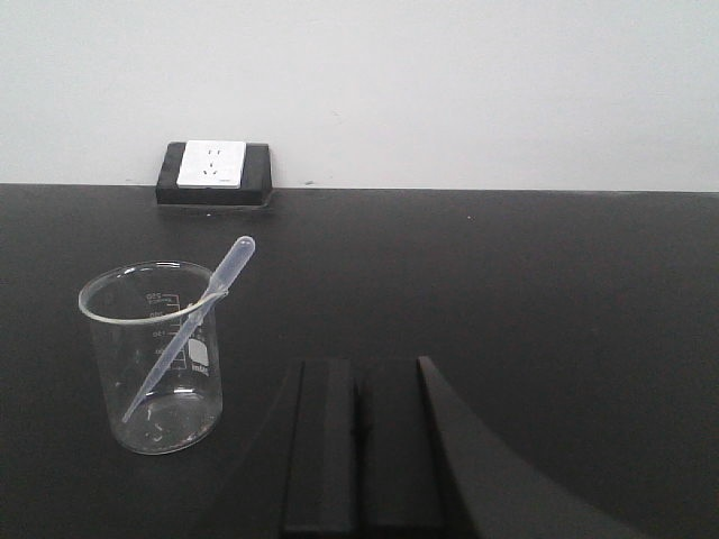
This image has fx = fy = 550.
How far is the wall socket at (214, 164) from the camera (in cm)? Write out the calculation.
Real span ≈ 8.5 cm
Edge pixels: (180, 163), (242, 165)
Span in the image = √((242 - 180)² + (165 - 163)²) = 62 px
Depth = focal length × real span / span in the image = 550 × 8.5 / 62 = 75.4 cm
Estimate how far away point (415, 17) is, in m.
0.75
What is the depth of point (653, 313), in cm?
49.4
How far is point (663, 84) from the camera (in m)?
0.78
